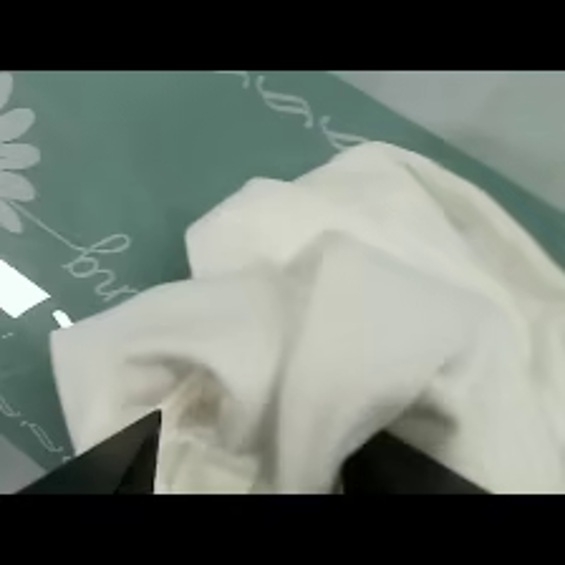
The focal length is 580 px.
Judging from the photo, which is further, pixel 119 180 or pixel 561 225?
pixel 119 180

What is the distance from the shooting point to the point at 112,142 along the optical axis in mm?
294

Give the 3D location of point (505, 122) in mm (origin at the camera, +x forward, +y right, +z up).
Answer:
(223, 100, 74)

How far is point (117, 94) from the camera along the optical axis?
0.938 feet

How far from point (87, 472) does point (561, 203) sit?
0.647ft

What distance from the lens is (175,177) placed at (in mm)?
287

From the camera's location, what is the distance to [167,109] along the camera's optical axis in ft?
0.919

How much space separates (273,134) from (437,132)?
2.81 inches

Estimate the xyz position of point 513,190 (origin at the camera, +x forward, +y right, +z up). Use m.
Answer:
(0.229, 0.106, 0.049)

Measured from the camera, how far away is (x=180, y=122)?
0.917 feet

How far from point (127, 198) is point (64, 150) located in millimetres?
44

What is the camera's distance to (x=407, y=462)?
5.91 inches

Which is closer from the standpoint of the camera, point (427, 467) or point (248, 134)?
point (427, 467)

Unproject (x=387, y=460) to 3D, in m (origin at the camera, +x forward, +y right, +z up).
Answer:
(0.154, 0.038, -0.039)

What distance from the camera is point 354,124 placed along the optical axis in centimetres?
24.8

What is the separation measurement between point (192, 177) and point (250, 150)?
0.108 ft

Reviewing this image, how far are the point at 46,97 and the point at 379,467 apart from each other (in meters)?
0.254

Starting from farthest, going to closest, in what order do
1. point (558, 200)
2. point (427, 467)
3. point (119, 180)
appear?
point (119, 180) → point (558, 200) → point (427, 467)

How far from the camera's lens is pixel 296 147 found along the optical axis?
26.0 cm

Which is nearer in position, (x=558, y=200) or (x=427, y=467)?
(x=427, y=467)

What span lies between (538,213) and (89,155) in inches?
8.40

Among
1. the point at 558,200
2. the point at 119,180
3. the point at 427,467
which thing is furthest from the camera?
the point at 119,180

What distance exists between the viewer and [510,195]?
230mm
